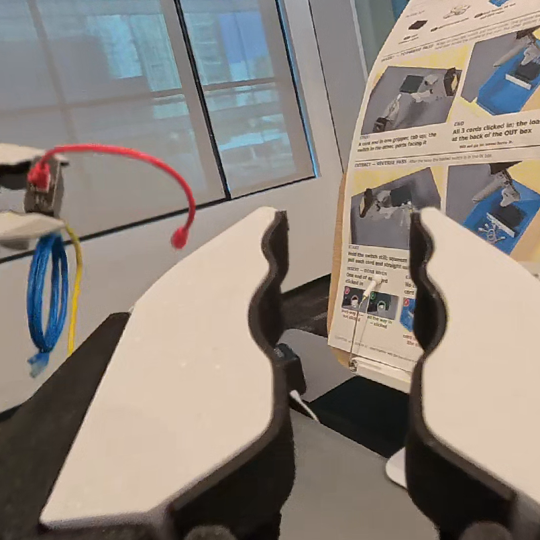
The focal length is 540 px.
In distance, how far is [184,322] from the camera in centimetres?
9.5

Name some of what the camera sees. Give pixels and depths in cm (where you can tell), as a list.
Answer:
- white stand [499,129]: 41.8 cm
- switch [45,192]: 49.9 cm
- blue coil [46,296]
- red cord [143,160]

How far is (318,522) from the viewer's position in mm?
550

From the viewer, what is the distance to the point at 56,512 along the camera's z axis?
69mm

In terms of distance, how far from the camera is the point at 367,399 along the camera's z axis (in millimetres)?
747

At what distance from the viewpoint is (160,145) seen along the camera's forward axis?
3.313m

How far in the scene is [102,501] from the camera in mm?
70

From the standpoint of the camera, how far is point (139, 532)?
6.7 centimetres

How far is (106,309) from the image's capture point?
315.7 centimetres
